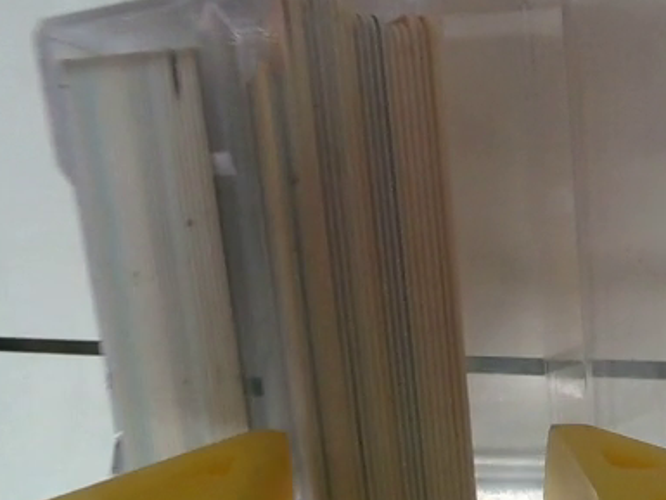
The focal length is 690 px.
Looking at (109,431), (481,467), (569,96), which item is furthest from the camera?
(109,431)

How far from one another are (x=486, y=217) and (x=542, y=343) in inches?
1.17

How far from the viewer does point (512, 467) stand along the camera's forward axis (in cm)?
15.3

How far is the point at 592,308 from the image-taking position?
139 mm

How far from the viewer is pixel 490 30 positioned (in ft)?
0.44

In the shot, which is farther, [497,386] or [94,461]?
[94,461]

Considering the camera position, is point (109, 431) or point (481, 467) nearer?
point (481, 467)

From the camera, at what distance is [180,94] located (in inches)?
4.01

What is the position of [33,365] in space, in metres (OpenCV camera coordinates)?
(-0.078, 0.030, 0.188)

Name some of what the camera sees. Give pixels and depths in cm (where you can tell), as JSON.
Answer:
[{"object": "cards", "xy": [369, 310], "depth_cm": 8.3}, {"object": "clear tray", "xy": [647, 134]}]

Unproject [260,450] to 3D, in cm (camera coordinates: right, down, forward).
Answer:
(-0.9, 2.4, 8.5)

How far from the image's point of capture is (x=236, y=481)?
0.08 meters

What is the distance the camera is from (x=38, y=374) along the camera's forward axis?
0.618 ft

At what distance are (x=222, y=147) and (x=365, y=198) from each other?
30 millimetres

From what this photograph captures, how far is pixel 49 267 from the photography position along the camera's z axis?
0.18 meters

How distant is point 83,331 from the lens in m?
0.18

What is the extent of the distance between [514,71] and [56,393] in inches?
5.57
